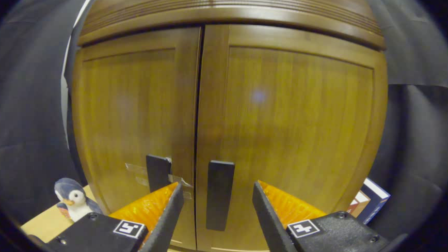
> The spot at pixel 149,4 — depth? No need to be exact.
16 cm.
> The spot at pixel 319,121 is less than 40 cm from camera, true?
Yep.
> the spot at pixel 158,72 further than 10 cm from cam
Yep.
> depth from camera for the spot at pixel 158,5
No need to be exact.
16 cm.
